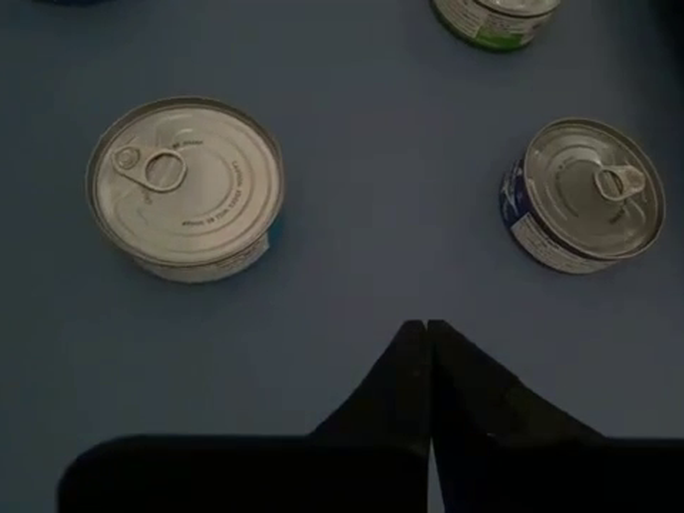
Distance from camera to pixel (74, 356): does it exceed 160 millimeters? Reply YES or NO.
YES
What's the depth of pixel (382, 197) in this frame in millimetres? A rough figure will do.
260
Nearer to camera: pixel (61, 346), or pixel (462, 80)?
pixel (61, 346)
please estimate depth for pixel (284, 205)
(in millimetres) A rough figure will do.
252
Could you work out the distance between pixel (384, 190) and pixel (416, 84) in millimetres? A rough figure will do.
80
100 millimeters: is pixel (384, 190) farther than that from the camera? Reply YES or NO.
YES
